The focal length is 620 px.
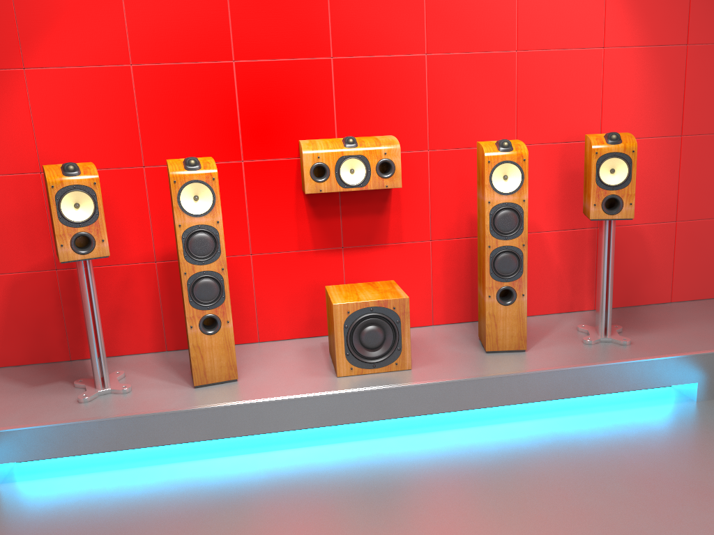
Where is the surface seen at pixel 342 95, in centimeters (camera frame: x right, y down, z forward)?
(-8, -90, 323)

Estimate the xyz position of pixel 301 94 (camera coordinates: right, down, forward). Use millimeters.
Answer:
(-287, -897, 3202)

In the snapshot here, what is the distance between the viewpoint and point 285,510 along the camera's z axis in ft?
7.63

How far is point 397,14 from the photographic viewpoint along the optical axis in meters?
3.19

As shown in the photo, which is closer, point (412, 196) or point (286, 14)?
point (286, 14)

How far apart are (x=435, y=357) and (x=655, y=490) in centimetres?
113

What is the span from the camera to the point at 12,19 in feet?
9.63

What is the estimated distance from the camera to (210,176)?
8.86 feet

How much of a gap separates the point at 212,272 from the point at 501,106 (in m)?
1.80

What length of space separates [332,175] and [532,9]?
141cm

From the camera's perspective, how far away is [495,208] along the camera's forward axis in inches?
116

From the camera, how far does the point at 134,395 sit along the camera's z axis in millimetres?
2822

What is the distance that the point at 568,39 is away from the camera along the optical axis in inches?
132

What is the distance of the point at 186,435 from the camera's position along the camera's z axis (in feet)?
8.75

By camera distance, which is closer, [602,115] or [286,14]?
[286,14]

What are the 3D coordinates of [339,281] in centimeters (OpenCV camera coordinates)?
(-10, 8, 344)

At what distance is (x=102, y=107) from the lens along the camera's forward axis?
307 cm

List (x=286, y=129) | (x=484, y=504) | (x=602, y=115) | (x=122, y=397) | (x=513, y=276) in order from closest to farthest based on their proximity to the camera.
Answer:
(x=484, y=504) → (x=122, y=397) → (x=513, y=276) → (x=286, y=129) → (x=602, y=115)

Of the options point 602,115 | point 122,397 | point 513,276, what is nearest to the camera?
point 122,397

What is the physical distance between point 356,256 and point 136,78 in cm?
145

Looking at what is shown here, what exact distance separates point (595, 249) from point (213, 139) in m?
2.26

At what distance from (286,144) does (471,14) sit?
118 centimetres

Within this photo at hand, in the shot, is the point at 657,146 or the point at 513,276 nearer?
the point at 513,276
